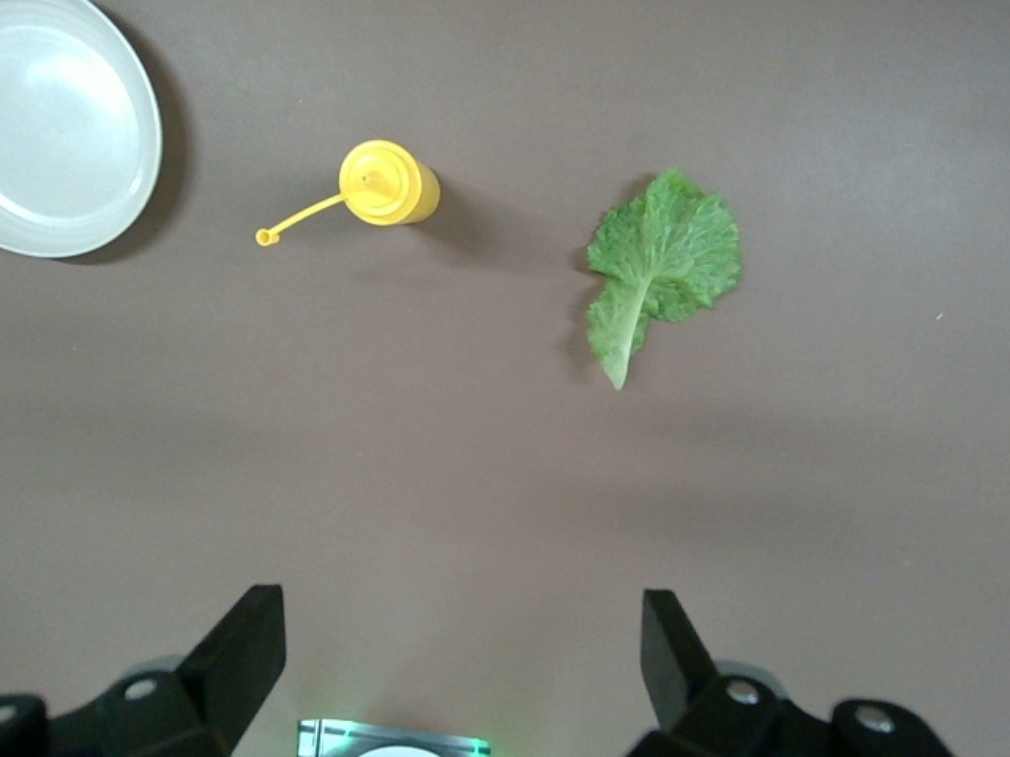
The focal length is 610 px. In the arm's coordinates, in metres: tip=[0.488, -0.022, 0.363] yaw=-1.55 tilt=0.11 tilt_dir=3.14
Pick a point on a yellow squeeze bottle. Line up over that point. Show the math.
Yellow squeeze bottle: at (385, 180)
Where the gripper would land: (493, 355)
Gap right in the image ≈ -0.056 m
Gap up in the image ≈ 0.130 m
Image right, in the arm's axes = (cos(yaw), sin(yaw)) = (cos(-1.55), sin(-1.55)) = (0.021, -1.000)
Image up, in the arm's axes = (-sin(yaw), cos(yaw)) = (1.000, 0.021)
Move = gap right × image right + gap up × image up = -0.056 × (0.021, -1.000) + 0.130 × (1.000, 0.021) = (0.129, 0.059) m
New position = tip + move = (0.488, -0.022) + (0.129, 0.059) = (0.617, 0.037) m
Distance to move = √(0.129² + 0.059²) = 0.142 m
Lined up to begin with (within 0.02 m)? 0.142 ≥ 0.02, so no
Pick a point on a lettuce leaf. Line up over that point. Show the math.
Lettuce leaf: at (663, 268)
Where the gripper would land: (493, 355)
Gap right in the image ≈ 0.137 m
Gap up in the image ≈ 0.074 m
Image right, in the arm's axes = (cos(yaw), sin(yaw)) = (cos(-1.55), sin(-1.55)) = (0.021, -1.000)
Image up, in the arm's axes = (-sin(yaw), cos(yaw)) = (1.000, 0.021)
Move = gap right × image right + gap up × image up = 0.137 × (0.021, -1.000) + 0.074 × (1.000, 0.021) = (0.077, -0.135) m
New position = tip + move = (0.488, -0.022) + (0.077, -0.135) = (0.565, -0.157) m
Distance to move = √(0.077² + (-0.135)²) = 0.155 m
Lined up to begin with (within 0.02 m)? 0.155 ≥ 0.02, so no
